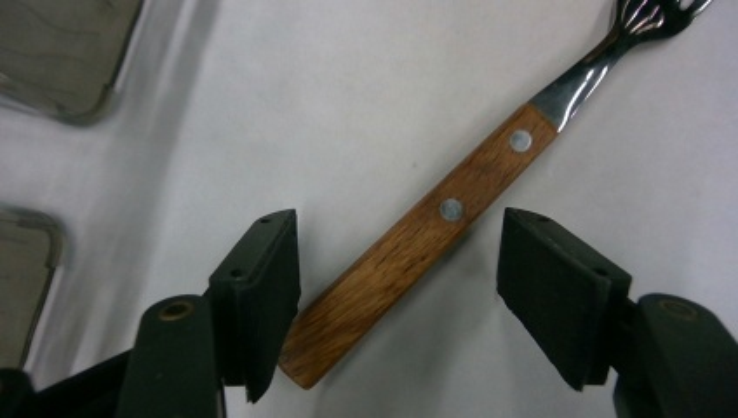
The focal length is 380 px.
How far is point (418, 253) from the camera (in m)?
0.101
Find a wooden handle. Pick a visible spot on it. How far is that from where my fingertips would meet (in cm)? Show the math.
Where the fingertips would meet: pixel (400, 234), depth: about 11.4 cm
Wooden handle: pixel (336, 319), depth: about 9.9 cm
Forward = object depth - fingertip depth = 9.9 - 11.4 = -1.5 cm
Right of the fingertips: about -1.8 cm
Down from the fingertips: about 2.2 cm
Straight-line distance = sqrt(forward^2 + right^2 + down^2) = sqrt((-1.5)^2 + (-1.8)^2 + 2.2^2) = 3.2 cm
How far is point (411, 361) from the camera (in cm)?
10.7
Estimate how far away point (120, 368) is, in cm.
6.0
